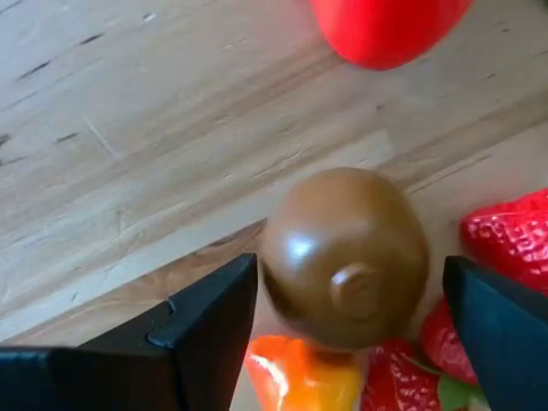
If the brown ball-shaped fruit located at [344, 257] stays put and the red fruit located at [530, 238] is nudged sideways toward it, is the red fruit located at [530, 238] nudged left or right?
left

Should a centred tool travel towards or away from the left side of the frame to grab the red fruit located at [530, 238]?
away from

